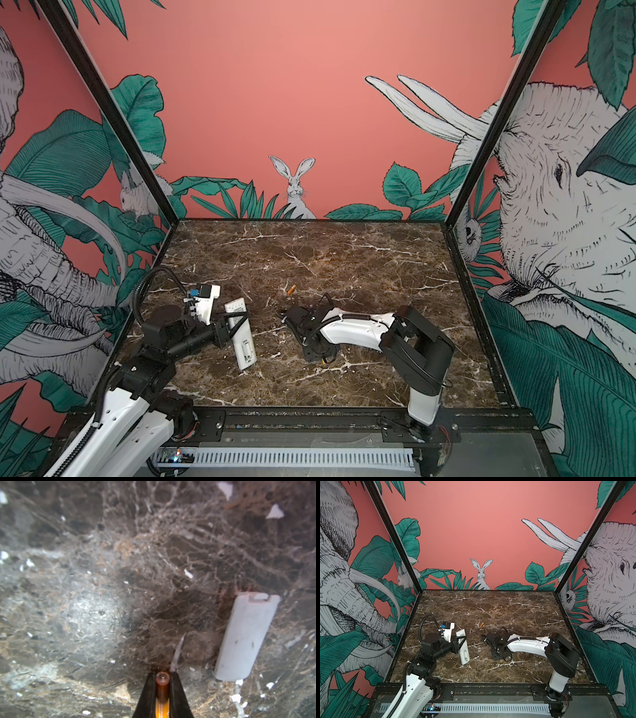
Prompt: Report the depth value at the small white cover plate at pixel <246, 636>.
A) 0.123 meters
B) 0.197 meters
C) 0.077 meters
Response: C

Prompt: How far does the spot at pixel <95, 644> lie from the point of view of this shot?
A) 0.209 meters
B) 0.325 meters
C) 0.087 meters
D) 0.135 meters
Response: C

Prompt: i need the depth for the spot at pixel <299, 501>
A) 0.030 meters
B) 0.301 meters
C) 0.065 meters
D) 0.140 meters
Response: C

Prompt: Please report the distance between the lens and the spot at pixel <51, 550>.
A) 0.019 meters
B) 0.029 meters
C) 0.045 meters
D) 0.071 meters
Response: D

Prompt: What's the distance from my viewpoint to the spot at pixel <150, 656>?
A) 0.061 meters
B) 0.090 meters
Response: B

